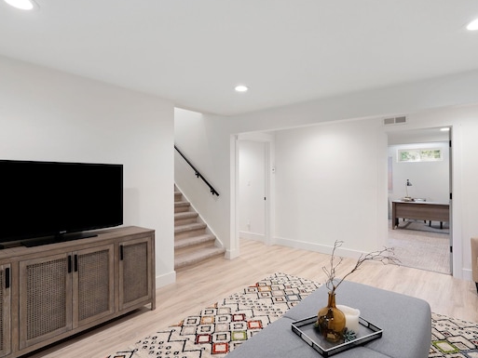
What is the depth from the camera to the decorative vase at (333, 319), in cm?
165.0
